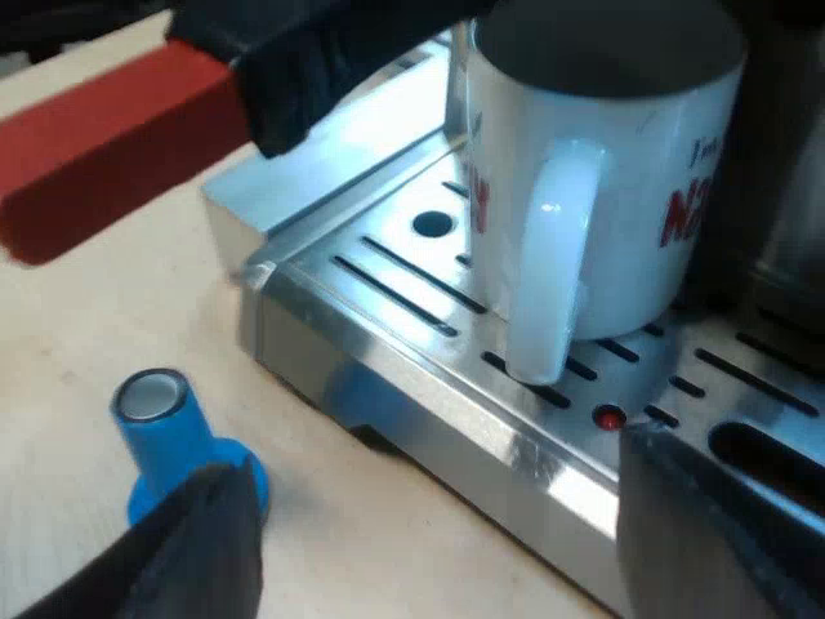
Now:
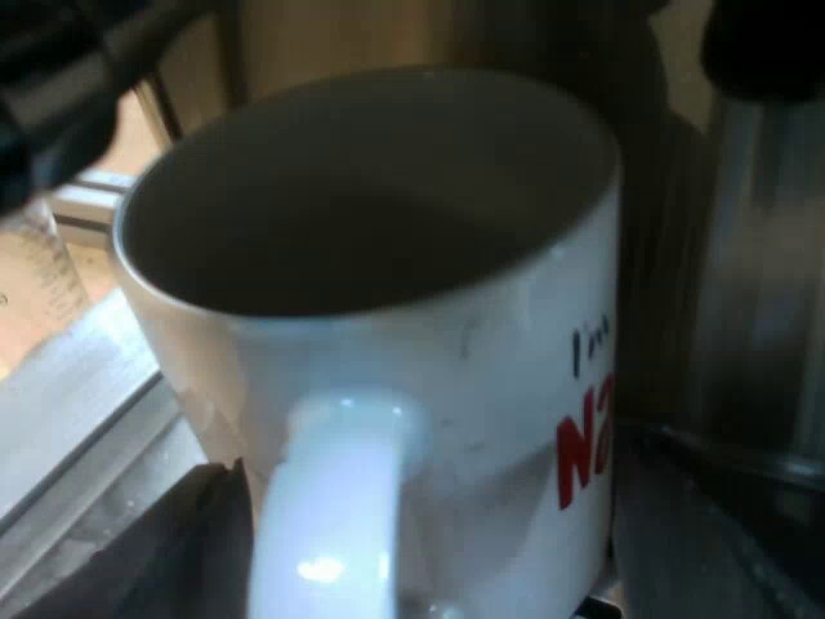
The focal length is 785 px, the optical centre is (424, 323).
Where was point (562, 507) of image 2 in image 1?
[660, 246]
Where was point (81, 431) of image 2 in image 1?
[352, 176]
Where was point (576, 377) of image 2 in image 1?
[690, 167]
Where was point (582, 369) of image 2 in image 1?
[695, 164]
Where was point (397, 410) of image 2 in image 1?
[598, 152]
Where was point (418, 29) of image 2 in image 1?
out of view
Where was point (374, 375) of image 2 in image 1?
[592, 132]
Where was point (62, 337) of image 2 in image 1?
[338, 115]
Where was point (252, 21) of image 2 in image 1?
out of view
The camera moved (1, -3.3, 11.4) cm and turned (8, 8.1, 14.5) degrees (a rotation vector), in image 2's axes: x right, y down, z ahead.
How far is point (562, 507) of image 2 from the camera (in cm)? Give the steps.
Same point in image 1: (660, 246)
Lens distortion: small
With the camera's turn undone = (660, 246) rotated by (-8, -8.1, -14.5) degrees = (531, 315)
Shift in y = 315 - 507 = -192 px
Pixels from centre = 315 - 323 = -8 px
Depth = (focal length × move down - pixels from centre × move ahead) / shift = (785 × (-3.3) - (-8) × 11.4) / (-192) = (-2590.5 - (-91.2)) / (-192) = -2499.3 / (-192) = 13.0 cm
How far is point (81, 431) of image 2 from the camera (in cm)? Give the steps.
Same point in image 1: (352, 176)
Lens distortion: small
With the camera's turn undone = (352, 176) rotated by (-8, -8.1, -14.5) degrees = (219, 321)
Shift in x = 219 - 81 = 138 px
Pixels from centre = 219 - 424 = -205 px
Depth = (focal length × move right - pixels from centre × move ahead) / shift = (785 × 1 - (-205) × 11.4) / 138 = (785 - (-2337)) / 138 = 3122 / 138 = 22.6 cm
